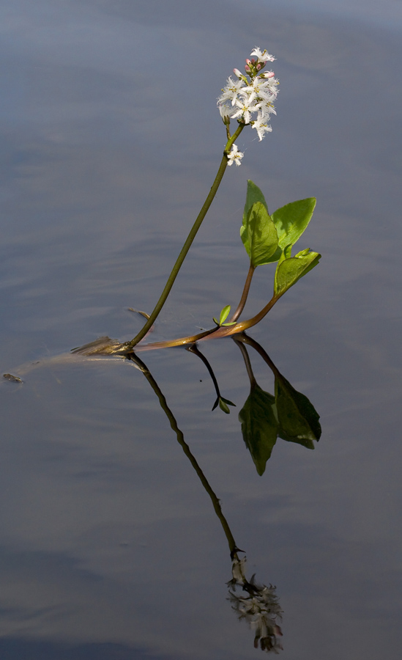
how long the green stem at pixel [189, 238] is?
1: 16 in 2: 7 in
2

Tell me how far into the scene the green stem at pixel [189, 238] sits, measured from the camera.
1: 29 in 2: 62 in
1

